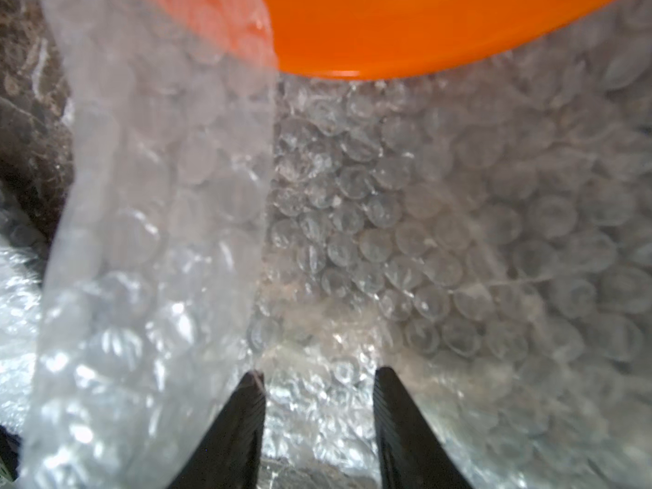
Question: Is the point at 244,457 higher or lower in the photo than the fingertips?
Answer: Lower

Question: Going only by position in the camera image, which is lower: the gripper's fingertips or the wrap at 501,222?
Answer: The gripper's fingertips

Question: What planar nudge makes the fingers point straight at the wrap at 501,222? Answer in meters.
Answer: Right by 0.045 meters, up by 0.050 meters

